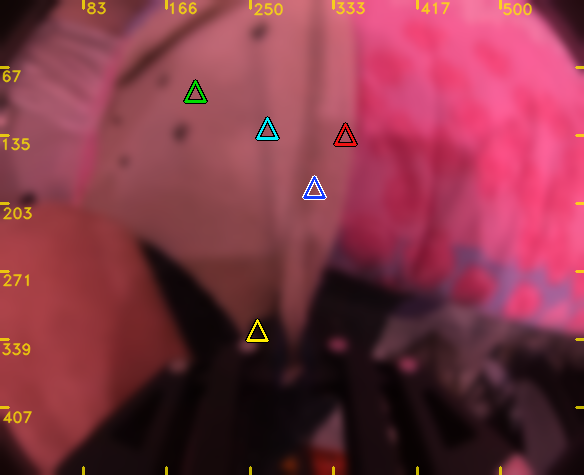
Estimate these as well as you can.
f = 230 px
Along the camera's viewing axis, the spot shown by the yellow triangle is 0.08 m out.
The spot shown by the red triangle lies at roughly 0.10 m from the camera.
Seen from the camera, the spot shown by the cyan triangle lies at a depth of 0.12 m.
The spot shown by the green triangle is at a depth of 0.14 m.
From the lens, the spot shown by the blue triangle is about 0.10 m away.
